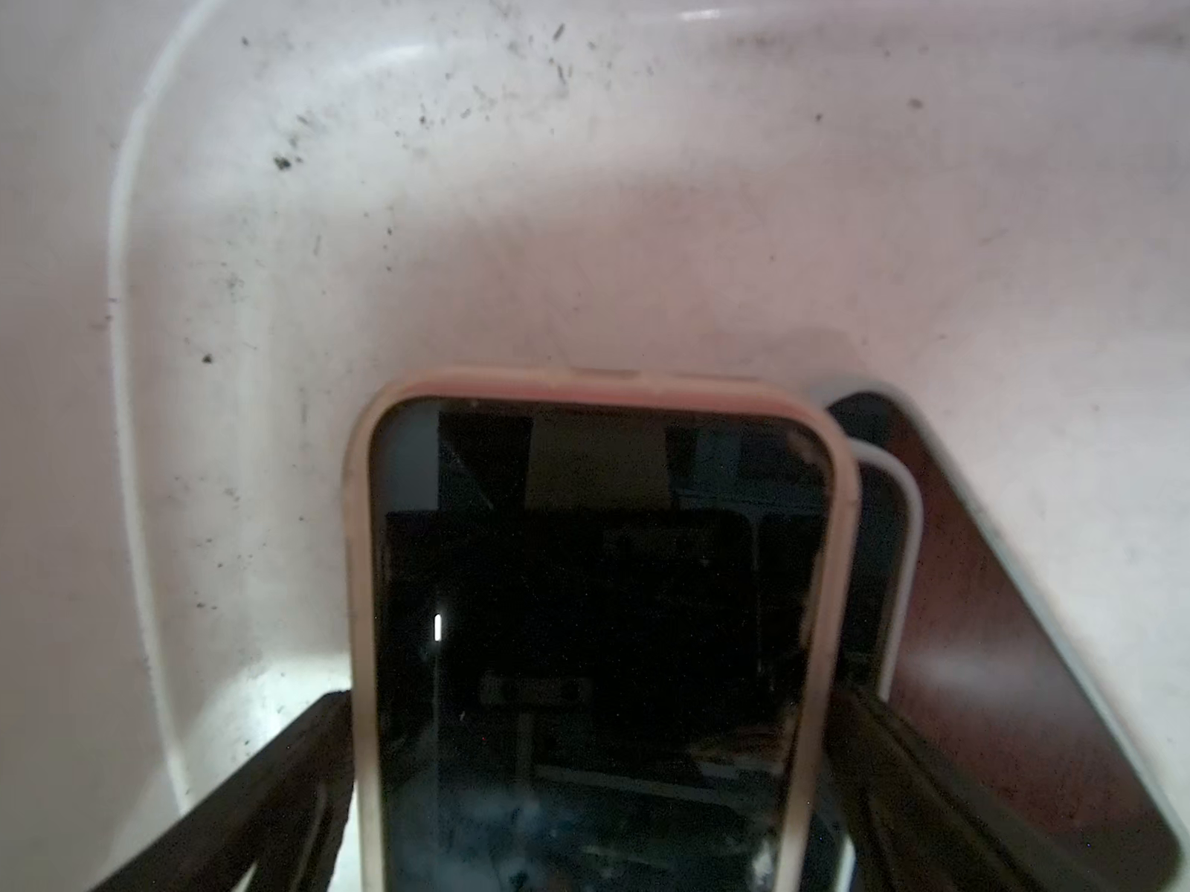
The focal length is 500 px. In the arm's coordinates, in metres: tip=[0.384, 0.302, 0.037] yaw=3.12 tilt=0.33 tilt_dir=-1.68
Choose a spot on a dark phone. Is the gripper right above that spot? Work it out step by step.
Dark phone: at (1002, 655)
Where the gripper would land: (590, 725)
Error right in the image ≈ 0.096 m
Error up in the image ≈ 0.002 m
Image right, in the arm's axes = (cos(yaw), sin(yaw)) = (cos(3.12), sin(3.12)) = (-1.000, 0.022)
Image up, in the arm's axes = (-sin(yaw), cos(yaw)) = (-0.022, -1.000)
Move = error right × image right + error up × image up = 0.096 × (-1.000, 0.022) + 0.002 × (-0.022, -1.000) = (-0.096, 0.000) m
New position = tip + move = (0.384, 0.302) + (-0.096, 0.000) = (0.288, 0.302) m
Length of the move = √((-0.096)² + 0.000²) = 0.096 m
Lined up (within 0.02 m)? 0.096 ≥ 0.02, so no
